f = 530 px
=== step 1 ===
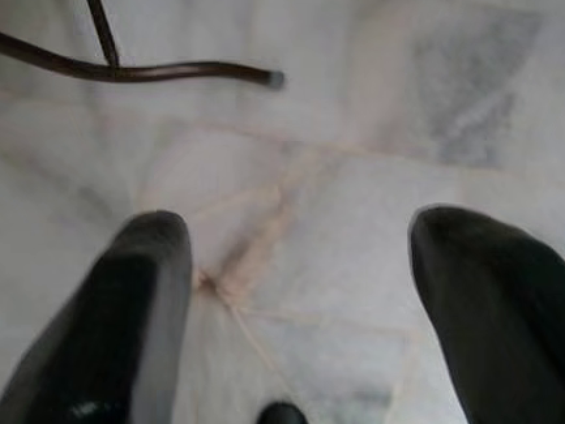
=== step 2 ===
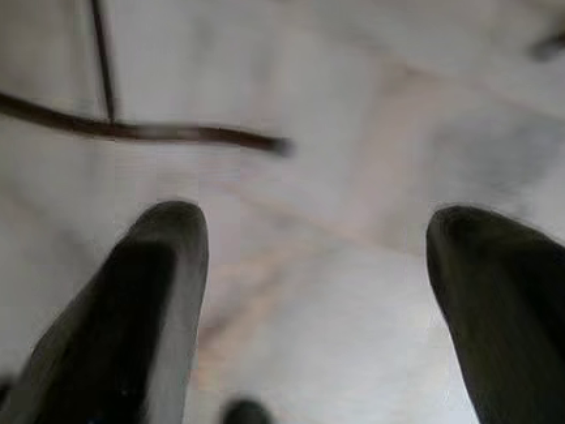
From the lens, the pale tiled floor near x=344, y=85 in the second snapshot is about 80 cm away.
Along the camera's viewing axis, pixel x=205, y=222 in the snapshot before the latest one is 72 cm out.
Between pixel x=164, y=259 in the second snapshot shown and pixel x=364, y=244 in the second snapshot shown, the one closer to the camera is pixel x=164, y=259 in the second snapshot shown.
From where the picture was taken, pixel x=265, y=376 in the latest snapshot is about 66 cm away.
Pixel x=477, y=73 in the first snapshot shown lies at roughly 77 cm from the camera.
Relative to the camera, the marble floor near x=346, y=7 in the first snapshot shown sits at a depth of 82 cm.
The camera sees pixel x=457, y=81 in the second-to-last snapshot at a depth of 76 cm.
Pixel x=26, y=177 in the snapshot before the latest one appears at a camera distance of 79 cm.
